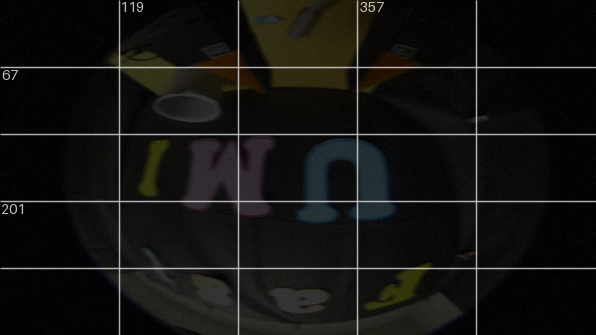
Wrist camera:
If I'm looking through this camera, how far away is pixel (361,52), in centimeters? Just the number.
8.8

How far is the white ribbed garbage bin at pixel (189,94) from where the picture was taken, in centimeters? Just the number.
28.8

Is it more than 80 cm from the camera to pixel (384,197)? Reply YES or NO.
NO.

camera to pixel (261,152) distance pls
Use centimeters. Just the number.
50.0

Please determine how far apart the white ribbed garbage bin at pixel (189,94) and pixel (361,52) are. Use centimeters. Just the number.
37.7

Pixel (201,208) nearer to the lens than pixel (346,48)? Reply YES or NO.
NO.

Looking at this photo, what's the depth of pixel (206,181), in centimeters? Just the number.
48.7

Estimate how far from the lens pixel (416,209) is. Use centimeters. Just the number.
43.2

